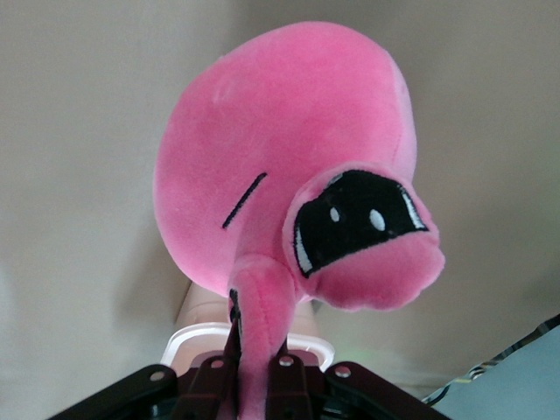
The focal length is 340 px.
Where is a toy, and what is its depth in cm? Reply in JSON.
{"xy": [289, 166], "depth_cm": 16.6}
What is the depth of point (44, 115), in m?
0.375
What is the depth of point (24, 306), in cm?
59.6
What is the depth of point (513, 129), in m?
0.423
